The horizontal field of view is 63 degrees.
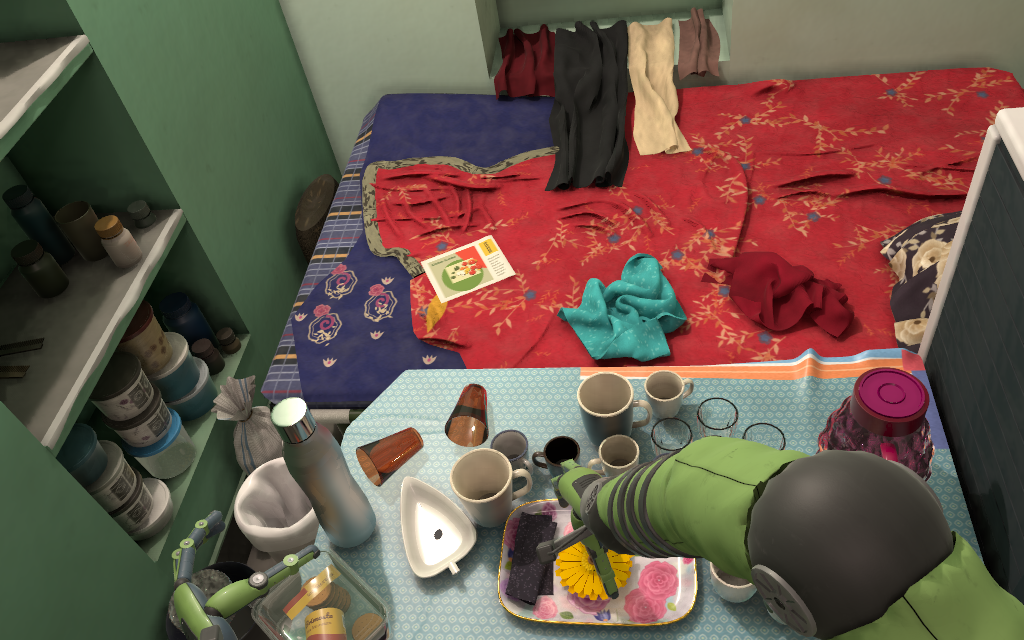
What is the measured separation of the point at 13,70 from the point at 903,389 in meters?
1.42

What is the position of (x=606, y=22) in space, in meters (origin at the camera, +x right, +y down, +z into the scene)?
(0.270, -0.851, 2.397)

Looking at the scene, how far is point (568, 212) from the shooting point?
76.49 inches

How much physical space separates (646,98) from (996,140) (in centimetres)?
124.9

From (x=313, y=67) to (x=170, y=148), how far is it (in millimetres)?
743

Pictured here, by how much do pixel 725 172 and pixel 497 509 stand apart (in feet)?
3.78

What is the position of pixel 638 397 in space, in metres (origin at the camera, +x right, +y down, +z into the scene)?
(0.195, 0.119, 1.292)

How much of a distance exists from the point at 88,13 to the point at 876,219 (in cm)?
156.9

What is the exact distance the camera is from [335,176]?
8.273 ft

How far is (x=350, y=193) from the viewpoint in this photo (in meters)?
2.13

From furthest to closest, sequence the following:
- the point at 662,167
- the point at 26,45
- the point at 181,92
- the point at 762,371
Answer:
the point at 662,167
the point at 181,92
the point at 26,45
the point at 762,371

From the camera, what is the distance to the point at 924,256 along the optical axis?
1.59 metres

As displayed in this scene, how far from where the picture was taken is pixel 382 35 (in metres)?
2.21

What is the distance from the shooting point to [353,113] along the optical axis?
240.2cm

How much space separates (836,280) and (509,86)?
3.424 feet

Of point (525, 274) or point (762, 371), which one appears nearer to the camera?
point (762, 371)

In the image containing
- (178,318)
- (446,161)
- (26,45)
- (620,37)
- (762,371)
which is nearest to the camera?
(762,371)

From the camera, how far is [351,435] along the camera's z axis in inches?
52.02

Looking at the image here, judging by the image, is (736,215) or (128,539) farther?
(736,215)

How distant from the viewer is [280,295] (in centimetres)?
213.2

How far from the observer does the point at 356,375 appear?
169.6 cm

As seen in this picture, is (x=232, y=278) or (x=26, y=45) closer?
(x=26, y=45)

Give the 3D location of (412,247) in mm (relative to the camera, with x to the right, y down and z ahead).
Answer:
(-230, -168, 1941)
